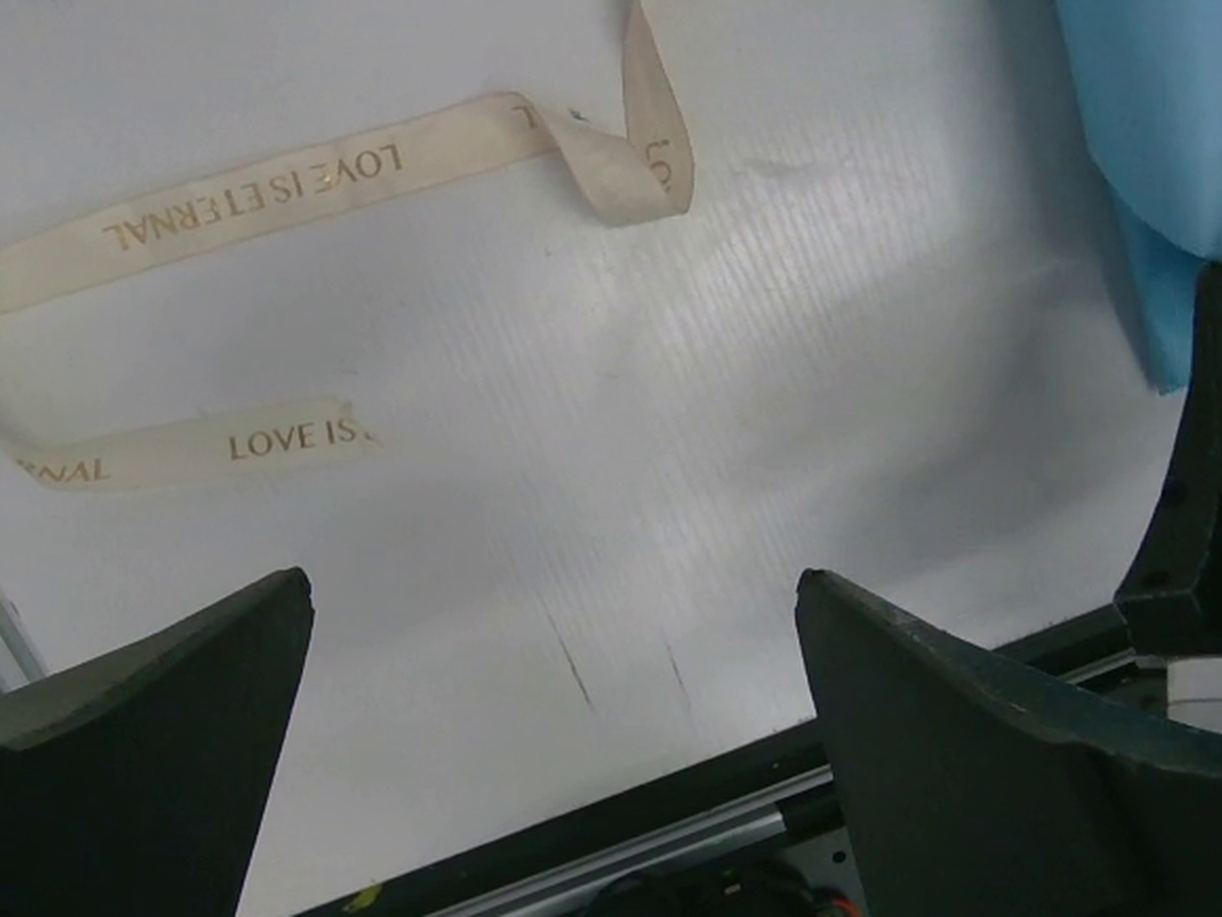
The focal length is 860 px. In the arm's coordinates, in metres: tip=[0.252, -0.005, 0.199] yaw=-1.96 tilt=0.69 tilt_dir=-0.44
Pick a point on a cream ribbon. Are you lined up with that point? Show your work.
Cream ribbon: pixel (636, 177)
Spot straight below the gripper: (532, 464)
Gap right in the image ≈ 0.039 m
Gap up in the image ≈ 0.110 m
Image right, in the arm's axes = (cos(yaw), sin(yaw)) = (cos(-1.96), sin(-1.96)) = (-0.379, -0.925)
Image up, in the arm's axes = (-sin(yaw), cos(yaw)) = (0.925, -0.379)
Move = gap right * image right + gap up * image up = 0.039 * (-0.379, -0.925) + 0.110 * (0.925, -0.379) = (0.087, -0.078) m
New position = tip + move = (0.252, -0.005) + (0.087, -0.078) = (0.339, -0.083) m
Length of the move = sqrt(0.087^2 + (-0.078)^2) = 0.117 m
Lined up (within 0.02 m)? 0.117 >= 0.02, so no
